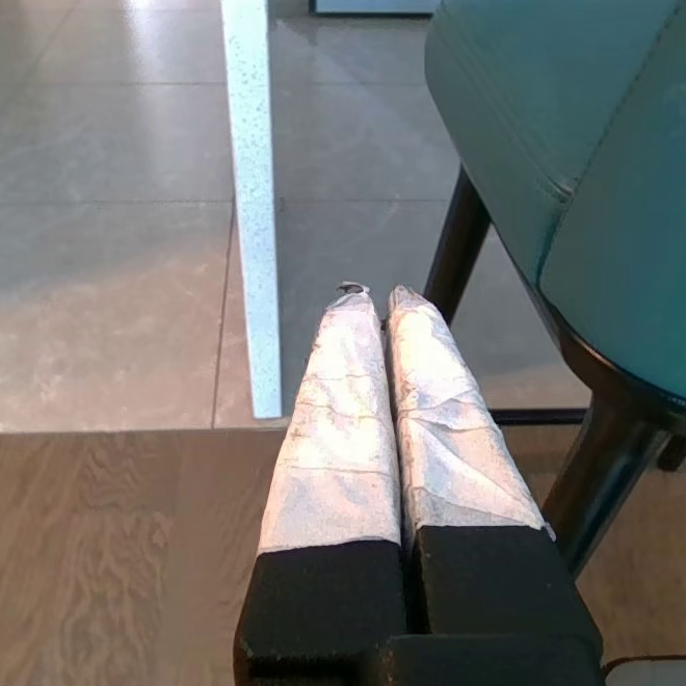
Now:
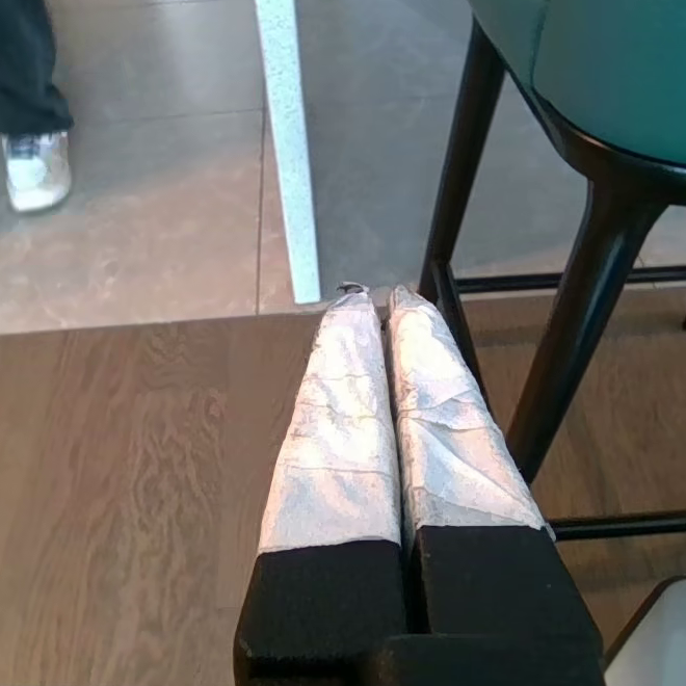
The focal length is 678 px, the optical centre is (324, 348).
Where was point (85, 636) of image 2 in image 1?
out of view
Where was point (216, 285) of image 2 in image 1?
[170, 391]
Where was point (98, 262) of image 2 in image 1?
[44, 357]
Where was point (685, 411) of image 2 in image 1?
[662, 560]
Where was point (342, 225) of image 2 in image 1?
[308, 331]
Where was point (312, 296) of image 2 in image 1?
[272, 412]
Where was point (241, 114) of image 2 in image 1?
[210, 205]
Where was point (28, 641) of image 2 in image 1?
out of view
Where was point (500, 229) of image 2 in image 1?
[471, 345]
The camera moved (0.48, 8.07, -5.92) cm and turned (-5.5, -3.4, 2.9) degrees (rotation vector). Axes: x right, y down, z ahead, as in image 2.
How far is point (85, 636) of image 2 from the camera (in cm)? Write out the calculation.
Same point in image 1: out of view, so can't triangulate
Depth ≈ 74.7 cm
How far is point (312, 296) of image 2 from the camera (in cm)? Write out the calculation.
Same point in image 1: (272, 412)
Lens distortion: small
With the camera's turn undone = (272, 412) rotated by (5.5, 3.4, -2.9) degrees = (314, 348)
Shift in y = 348 - 296 = 52 px
Pixels from centre = 348 - 348 = 0 px
Depth = (focal length · move down - pixels from centre · move ahead) / shift = (678 · 8.07 - 0 · (-5.92)) / 52 = (5471.46 - 0) / 52 = 5471.46 / 52 = 105.2 cm
